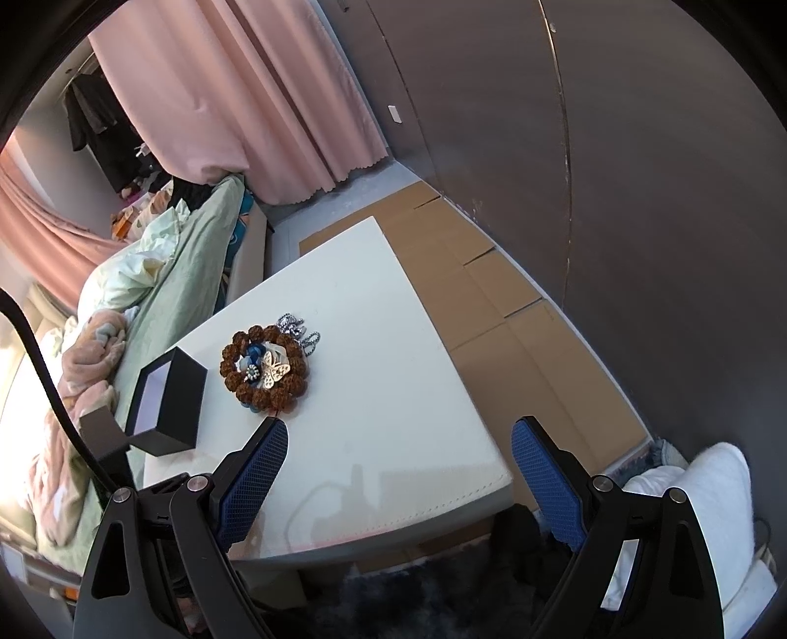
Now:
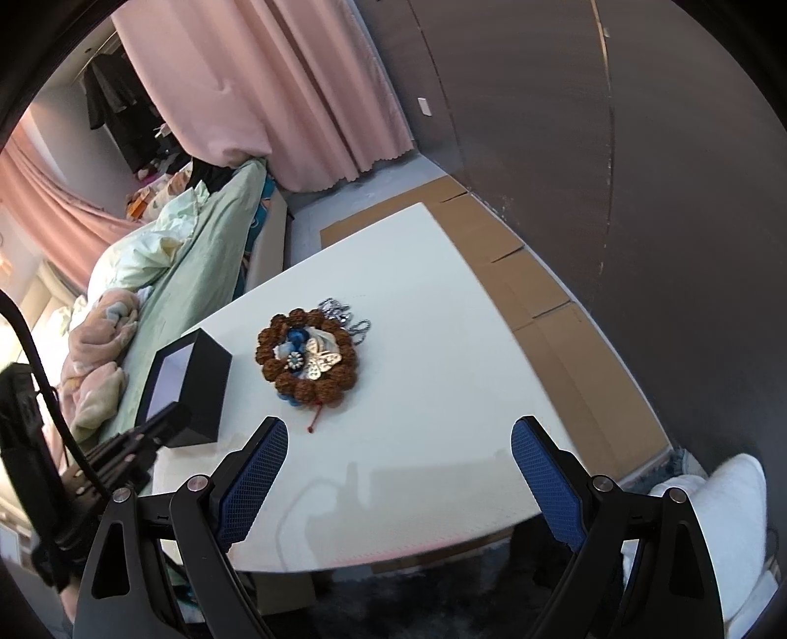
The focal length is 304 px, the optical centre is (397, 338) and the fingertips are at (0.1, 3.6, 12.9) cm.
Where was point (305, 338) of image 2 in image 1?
[262, 352]
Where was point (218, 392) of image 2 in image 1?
[195, 403]
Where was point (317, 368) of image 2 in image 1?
[271, 378]
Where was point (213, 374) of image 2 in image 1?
[190, 387]
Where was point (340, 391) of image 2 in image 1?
[291, 397]
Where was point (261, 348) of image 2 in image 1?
[225, 363]
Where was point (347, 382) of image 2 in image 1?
[297, 389]
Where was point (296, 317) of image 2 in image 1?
[254, 334]
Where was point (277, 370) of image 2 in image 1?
[237, 382]
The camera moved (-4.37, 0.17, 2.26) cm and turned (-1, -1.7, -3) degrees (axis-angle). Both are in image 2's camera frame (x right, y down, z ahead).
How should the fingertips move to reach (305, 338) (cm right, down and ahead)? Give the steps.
Match in image 1: (262, 352)
Lens distortion: too large to triangulate
Depth by eye ≈ 25.8 cm
Right of the camera ≈ -8.1 cm
Down from the camera ≈ 0.1 cm
Offset = (right, down, depth) - fingertips = (-8.1, 0.1, 25.8) - (0.1, 3.6, 12.9) = (-8.2, -3.5, 12.9) cm
Between the fingers? no
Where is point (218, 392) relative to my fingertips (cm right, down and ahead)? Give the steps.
Match in image 1: (195, 403)
Lens distortion: too large to triangulate
Depth by eye ≈ 29.4 cm
Right of the camera ≈ -20.2 cm
Down from the camera ≈ 6.1 cm
Offset = (right, down, depth) - fingertips = (-20.2, 6.1, 29.4) - (0.1, 3.6, 12.9) = (-20.3, 2.5, 16.5) cm
Between the fingers? no
